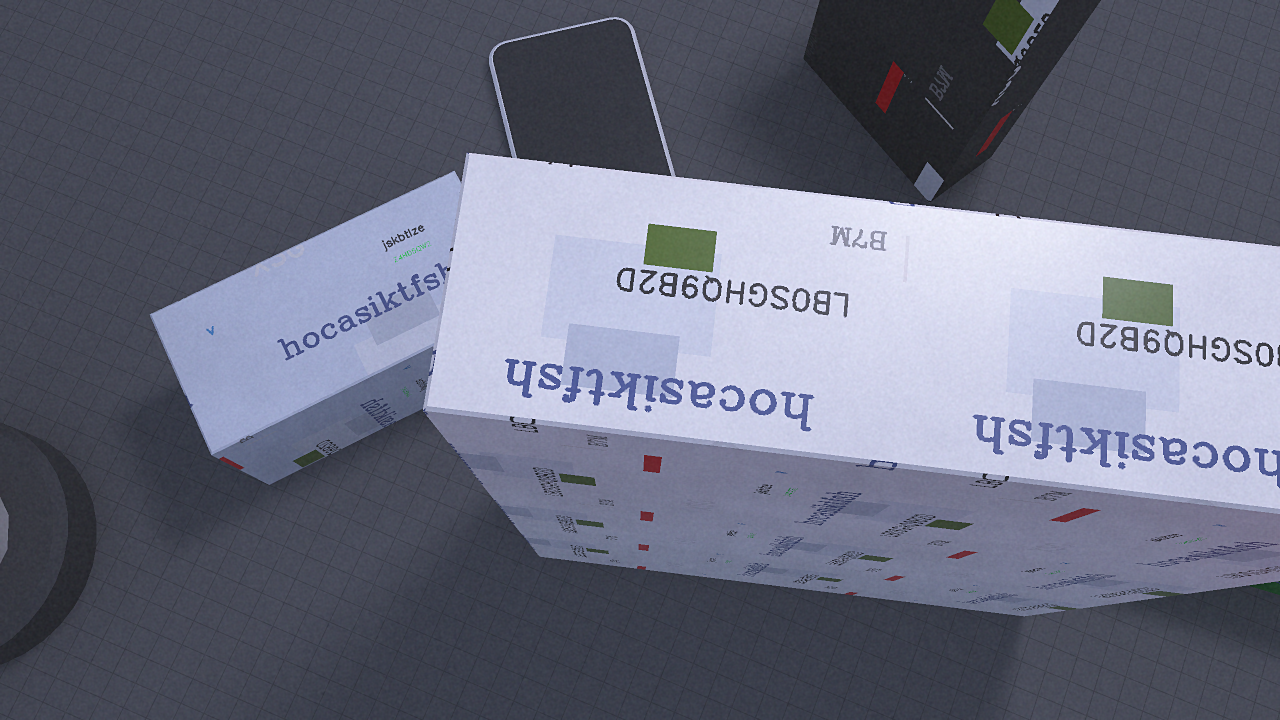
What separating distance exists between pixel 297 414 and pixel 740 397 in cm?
27.3

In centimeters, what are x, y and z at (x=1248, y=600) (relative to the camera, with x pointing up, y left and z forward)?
(-10.2, -25.8, 51.1)

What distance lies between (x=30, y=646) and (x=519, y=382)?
371 mm

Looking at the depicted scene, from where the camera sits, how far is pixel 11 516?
482mm

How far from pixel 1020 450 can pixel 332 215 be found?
1.309 ft

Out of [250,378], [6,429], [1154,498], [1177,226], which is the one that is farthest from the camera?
[1177,226]

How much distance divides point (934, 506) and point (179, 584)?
36.4 cm

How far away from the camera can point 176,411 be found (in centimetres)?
52.8

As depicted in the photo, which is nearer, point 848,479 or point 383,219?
point 848,479

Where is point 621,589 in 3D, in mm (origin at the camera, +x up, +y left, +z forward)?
(-97, 8, 511)

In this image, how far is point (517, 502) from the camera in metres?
0.342

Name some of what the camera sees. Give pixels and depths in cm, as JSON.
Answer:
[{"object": "box", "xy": [860, 390], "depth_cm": 22.6}]

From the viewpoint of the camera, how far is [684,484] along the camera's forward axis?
273 mm

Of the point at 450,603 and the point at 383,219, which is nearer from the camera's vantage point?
the point at 383,219

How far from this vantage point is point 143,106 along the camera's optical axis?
0.564 m

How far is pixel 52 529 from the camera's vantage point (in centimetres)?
48.0

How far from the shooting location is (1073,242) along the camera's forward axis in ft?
0.765

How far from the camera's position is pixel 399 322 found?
46.0 cm
